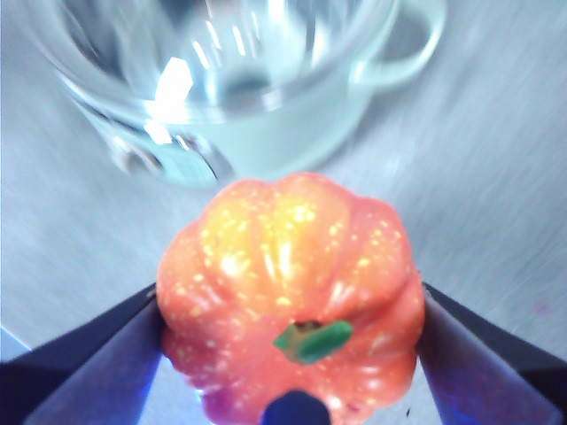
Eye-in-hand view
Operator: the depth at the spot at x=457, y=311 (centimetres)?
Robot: 11.3
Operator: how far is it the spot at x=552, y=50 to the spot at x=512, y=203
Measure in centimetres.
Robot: 15.9
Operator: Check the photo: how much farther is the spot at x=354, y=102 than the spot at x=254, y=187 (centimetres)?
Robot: 18.2
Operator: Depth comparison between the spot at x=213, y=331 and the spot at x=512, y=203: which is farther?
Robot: spot at x=512, y=203
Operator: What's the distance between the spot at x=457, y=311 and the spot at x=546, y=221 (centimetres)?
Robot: 28.0
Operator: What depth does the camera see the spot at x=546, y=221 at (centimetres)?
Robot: 33.7
